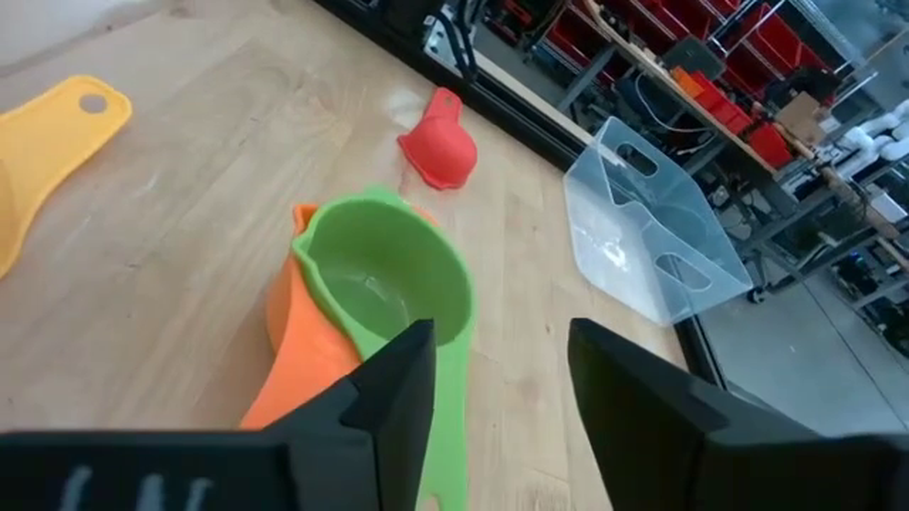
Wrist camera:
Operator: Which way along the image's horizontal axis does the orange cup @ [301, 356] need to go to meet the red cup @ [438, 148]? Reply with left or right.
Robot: Right
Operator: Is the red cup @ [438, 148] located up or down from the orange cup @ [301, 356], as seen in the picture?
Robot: Up
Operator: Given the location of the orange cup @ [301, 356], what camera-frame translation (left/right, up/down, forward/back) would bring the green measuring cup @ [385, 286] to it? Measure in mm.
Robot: 12 mm to the left / 16 mm down / 89 mm back
